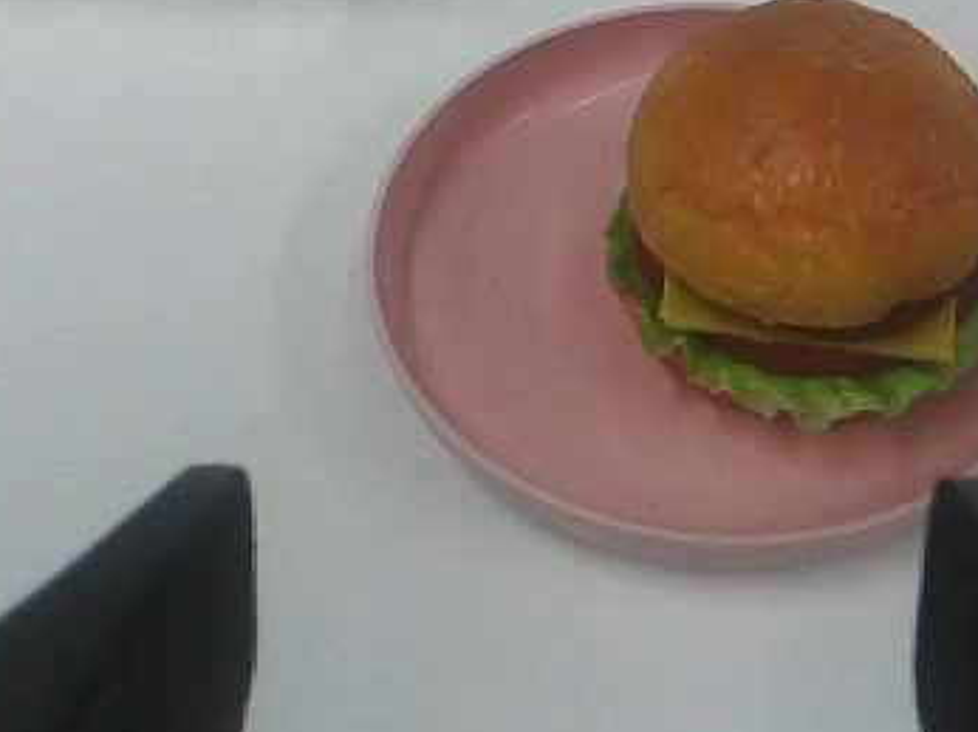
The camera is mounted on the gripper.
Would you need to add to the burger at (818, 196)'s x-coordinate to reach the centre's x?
no
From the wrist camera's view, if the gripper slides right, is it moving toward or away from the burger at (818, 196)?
toward
